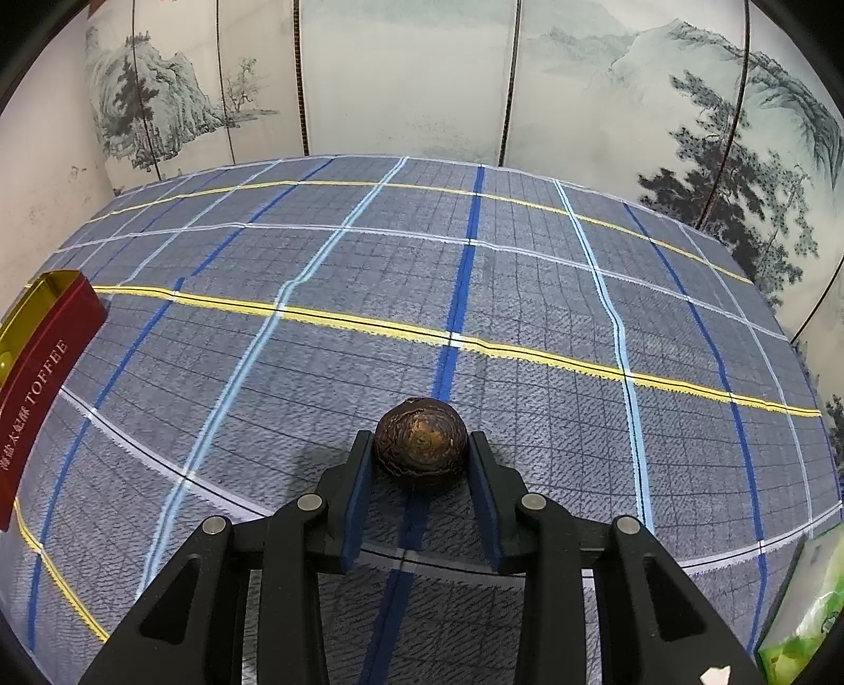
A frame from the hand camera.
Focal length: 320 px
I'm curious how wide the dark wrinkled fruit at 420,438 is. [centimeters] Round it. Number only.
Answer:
3
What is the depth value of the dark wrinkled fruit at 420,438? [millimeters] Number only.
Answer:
107
